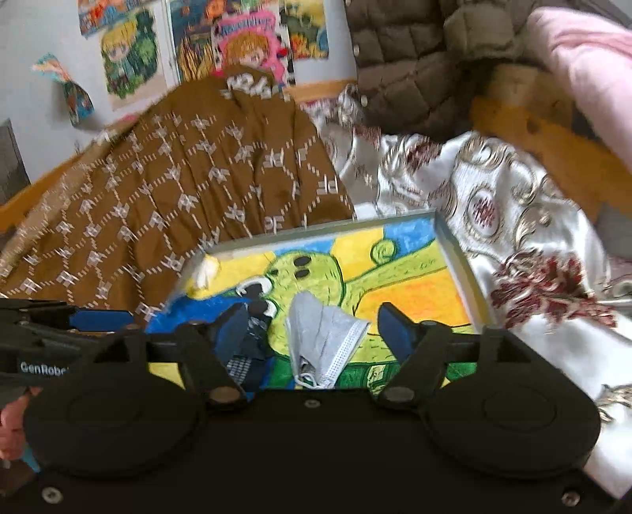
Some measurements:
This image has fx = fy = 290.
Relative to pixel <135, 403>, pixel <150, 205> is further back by 40 cm.
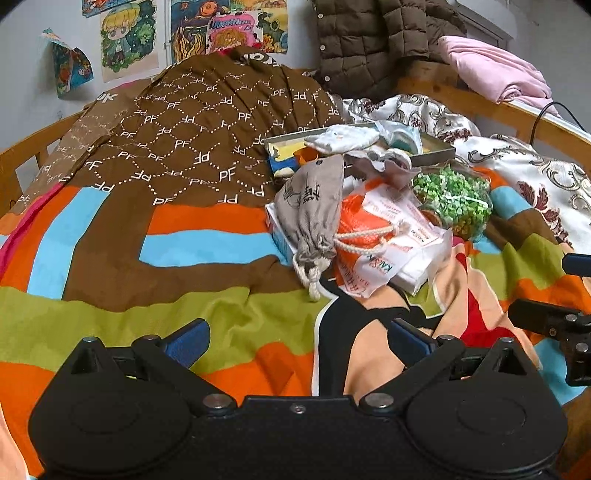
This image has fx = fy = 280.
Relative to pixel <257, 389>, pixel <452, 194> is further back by 19 cm.
